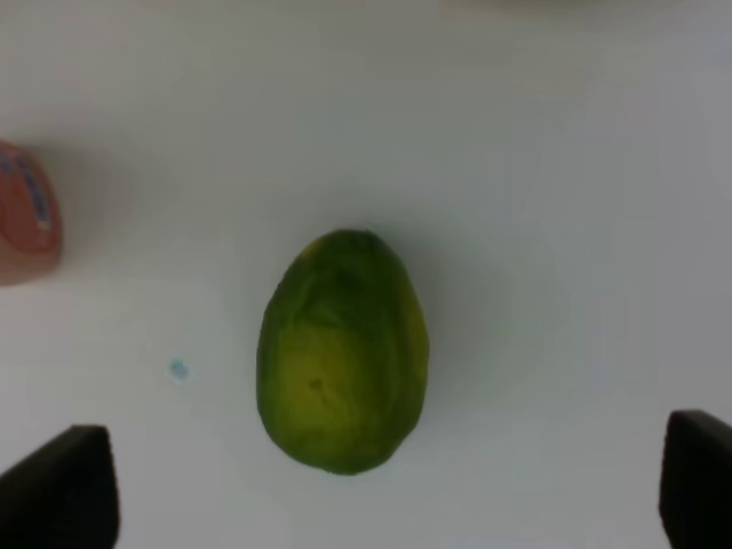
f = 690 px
Q1. In order to align with the small pink white-capped bottle, should the arm translate left or right? Tell me briefly.
A1. The small pink white-capped bottle? left.

Q2. Report the depth value at the small pink white-capped bottle. No need to be exact. Answer in a sentence.
A2. It's roughly 248 millimeters from the lens.

